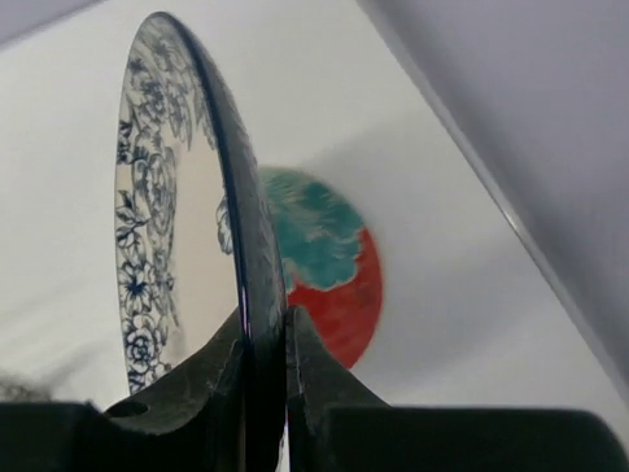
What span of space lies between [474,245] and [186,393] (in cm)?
45.5

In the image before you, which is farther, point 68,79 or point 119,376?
point 68,79

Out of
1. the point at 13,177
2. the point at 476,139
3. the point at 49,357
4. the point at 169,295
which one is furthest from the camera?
the point at 476,139

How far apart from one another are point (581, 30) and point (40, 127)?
48.6 cm

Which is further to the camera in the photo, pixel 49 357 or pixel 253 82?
pixel 253 82

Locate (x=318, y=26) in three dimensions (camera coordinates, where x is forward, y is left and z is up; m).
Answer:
(0.548, -0.004, 0.223)

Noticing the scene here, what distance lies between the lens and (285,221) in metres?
0.470

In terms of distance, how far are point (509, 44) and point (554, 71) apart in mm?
55

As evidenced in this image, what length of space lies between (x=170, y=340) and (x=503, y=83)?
0.415 meters

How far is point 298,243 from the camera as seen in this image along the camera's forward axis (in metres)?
0.465

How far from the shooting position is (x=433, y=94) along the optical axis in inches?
21.29

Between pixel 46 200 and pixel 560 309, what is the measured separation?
50.4 centimetres

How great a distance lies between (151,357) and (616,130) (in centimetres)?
37.8

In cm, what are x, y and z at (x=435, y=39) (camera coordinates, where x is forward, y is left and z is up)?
(55.7, -12.9, 21.1)

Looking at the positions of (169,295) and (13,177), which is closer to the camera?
(169,295)

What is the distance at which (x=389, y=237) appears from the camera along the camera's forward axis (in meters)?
0.496

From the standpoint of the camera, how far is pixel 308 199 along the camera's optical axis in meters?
0.484

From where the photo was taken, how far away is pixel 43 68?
0.511m

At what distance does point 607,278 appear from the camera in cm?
48.2

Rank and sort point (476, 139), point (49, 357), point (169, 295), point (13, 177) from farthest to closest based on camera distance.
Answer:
point (476, 139), point (13, 177), point (49, 357), point (169, 295)

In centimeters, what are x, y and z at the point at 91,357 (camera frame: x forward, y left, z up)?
(44.5, 20.1, -10.9)

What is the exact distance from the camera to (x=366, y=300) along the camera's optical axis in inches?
18.26

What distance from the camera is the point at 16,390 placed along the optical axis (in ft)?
1.414
